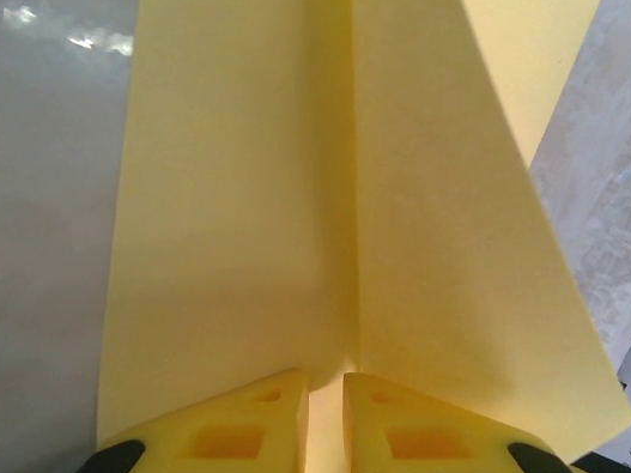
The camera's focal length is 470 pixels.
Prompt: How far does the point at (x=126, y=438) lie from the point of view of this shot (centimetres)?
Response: 7

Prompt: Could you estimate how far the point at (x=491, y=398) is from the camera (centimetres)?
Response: 8

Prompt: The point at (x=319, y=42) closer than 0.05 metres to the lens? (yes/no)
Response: no

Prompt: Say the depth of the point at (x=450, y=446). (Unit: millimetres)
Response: 69

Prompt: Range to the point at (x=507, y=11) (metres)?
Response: 0.09

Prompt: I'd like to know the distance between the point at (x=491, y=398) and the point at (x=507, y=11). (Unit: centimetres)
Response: 7

